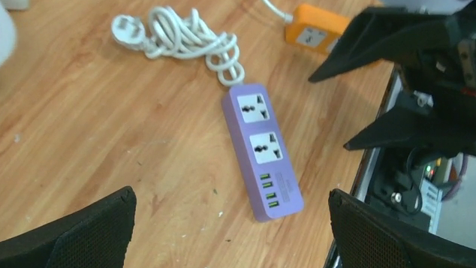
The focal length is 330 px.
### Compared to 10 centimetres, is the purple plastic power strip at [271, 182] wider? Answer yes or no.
No.

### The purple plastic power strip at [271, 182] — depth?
35.6 centimetres.

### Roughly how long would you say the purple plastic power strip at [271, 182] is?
15.7 centimetres.

